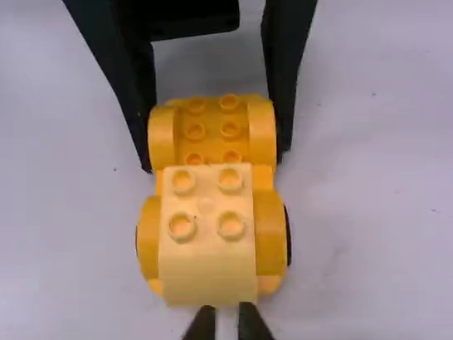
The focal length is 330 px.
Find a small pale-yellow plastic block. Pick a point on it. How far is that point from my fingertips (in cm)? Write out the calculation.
Where the fingertips would meet: pixel (229, 322), depth ~ 9.5 cm
Small pale-yellow plastic block: pixel (206, 256), depth ~ 11.0 cm
Ahead = object depth - fingertip depth = 11.0 - 9.5 = 1.5 cm
Right of the fingertips ~ -0.8 cm
Down from the fingertips ~ -1.7 cm
Total distance = sqrt(ahead**2 + right**2 + down**2) = sqrt(1.5**2 + (-0.8)**2 + (-1.7)**2) = 2.4 cm
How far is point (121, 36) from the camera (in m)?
0.13
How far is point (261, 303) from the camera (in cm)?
13.8
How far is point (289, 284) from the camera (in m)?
0.14
